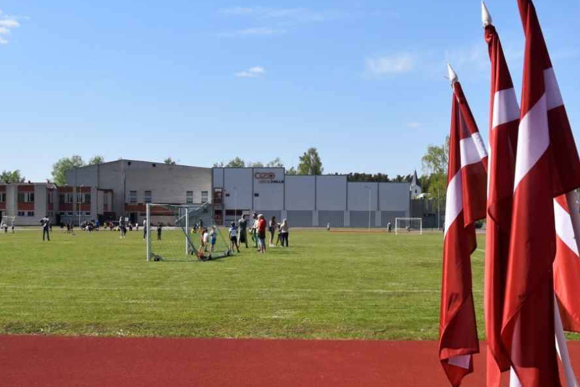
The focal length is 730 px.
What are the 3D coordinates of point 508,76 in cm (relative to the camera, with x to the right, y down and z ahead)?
(103, -55, 340)

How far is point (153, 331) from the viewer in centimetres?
1190

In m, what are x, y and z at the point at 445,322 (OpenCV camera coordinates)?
(0.88, 0.73, 4.01)

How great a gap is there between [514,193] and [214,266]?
22.7m

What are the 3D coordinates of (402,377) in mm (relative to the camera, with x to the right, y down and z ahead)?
(1327, 2167, 8371)

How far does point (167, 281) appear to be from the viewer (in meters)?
20.3

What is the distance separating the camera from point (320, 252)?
1379 inches

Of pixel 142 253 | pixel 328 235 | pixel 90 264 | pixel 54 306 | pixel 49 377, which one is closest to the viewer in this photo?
pixel 49 377

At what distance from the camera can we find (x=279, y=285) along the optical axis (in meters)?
18.9

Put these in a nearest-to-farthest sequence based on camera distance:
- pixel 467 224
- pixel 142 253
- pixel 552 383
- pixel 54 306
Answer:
pixel 552 383 → pixel 467 224 → pixel 54 306 → pixel 142 253

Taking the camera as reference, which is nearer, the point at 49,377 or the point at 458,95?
the point at 458,95

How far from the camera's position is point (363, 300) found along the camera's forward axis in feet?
51.9

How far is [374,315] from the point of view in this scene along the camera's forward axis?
13.5 metres

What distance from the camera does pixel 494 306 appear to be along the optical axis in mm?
3381

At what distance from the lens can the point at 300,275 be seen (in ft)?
72.3

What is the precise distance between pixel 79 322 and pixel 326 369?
18.2 feet

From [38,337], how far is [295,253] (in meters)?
22.8

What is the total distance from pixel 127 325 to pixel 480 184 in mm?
9560

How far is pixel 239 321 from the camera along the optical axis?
1280 cm

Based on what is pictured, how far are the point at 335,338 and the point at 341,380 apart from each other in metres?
2.79

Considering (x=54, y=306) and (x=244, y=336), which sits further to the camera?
(x=54, y=306)

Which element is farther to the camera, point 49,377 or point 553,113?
point 49,377

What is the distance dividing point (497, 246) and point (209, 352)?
716 centimetres
